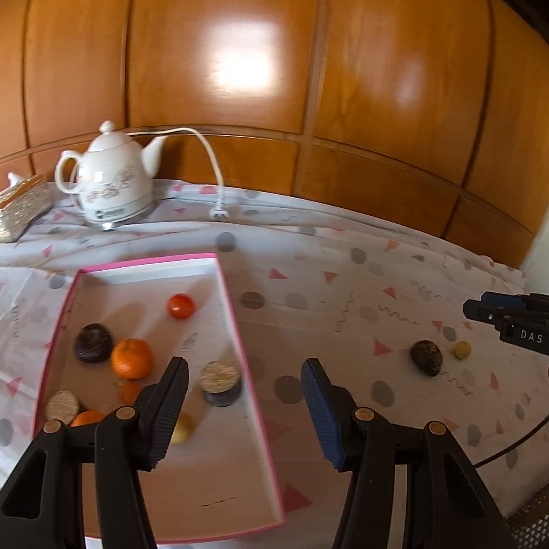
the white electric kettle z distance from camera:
14.9 inches
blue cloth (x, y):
No blue cloth visible
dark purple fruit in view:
Yes
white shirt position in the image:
No white shirt in view
